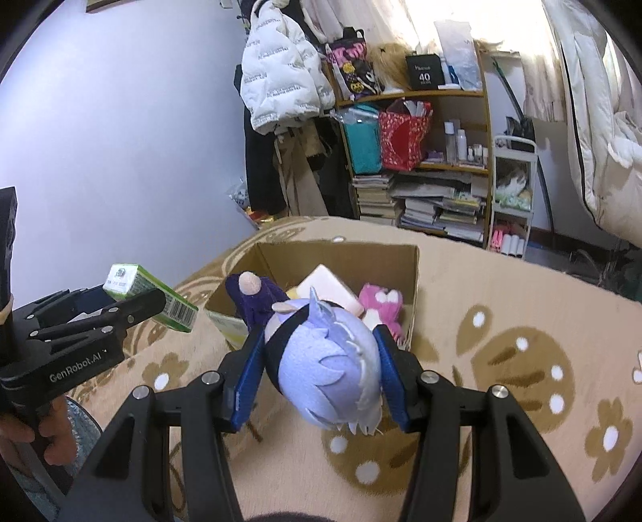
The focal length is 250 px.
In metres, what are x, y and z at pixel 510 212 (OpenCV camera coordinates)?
(0.768, -0.217, 0.764)

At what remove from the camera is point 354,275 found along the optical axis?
349mm

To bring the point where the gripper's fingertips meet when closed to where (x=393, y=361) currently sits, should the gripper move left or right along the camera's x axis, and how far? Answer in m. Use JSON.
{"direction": "right", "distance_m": 0.026}

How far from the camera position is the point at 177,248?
46.97 inches

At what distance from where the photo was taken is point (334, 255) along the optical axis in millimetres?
339

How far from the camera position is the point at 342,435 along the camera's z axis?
231 mm

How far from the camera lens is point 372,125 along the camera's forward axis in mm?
915

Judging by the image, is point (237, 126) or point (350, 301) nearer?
point (350, 301)

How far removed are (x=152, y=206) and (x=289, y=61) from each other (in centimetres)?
95.0

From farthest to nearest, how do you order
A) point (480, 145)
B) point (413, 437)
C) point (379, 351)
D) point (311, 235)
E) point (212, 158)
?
point (212, 158)
point (480, 145)
point (311, 235)
point (413, 437)
point (379, 351)

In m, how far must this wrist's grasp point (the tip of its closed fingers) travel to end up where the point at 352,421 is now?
0.050

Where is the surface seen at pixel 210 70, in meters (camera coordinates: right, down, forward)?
(-0.627, -1.118, 0.975)

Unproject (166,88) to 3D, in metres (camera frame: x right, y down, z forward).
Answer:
(-0.807, -0.936, 0.853)

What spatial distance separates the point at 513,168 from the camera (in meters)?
0.795

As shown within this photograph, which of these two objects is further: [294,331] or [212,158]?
[212,158]

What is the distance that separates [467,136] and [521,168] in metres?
0.293

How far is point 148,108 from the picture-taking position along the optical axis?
2.739ft

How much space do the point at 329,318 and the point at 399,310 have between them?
0.216m

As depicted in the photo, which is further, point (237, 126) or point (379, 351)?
point (237, 126)

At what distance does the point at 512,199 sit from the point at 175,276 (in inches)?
66.28

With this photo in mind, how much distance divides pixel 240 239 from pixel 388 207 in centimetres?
88.5

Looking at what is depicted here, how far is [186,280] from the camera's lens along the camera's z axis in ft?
1.948

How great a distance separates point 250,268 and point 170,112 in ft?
3.910

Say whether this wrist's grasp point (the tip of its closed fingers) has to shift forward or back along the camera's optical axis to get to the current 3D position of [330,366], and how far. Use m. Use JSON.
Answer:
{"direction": "back", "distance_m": 0.043}

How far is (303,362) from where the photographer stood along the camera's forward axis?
89mm

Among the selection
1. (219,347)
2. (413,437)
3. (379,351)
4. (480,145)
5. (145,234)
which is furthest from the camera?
(145,234)

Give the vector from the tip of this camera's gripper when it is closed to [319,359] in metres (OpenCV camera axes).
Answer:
(-0.001, -0.002, -0.042)
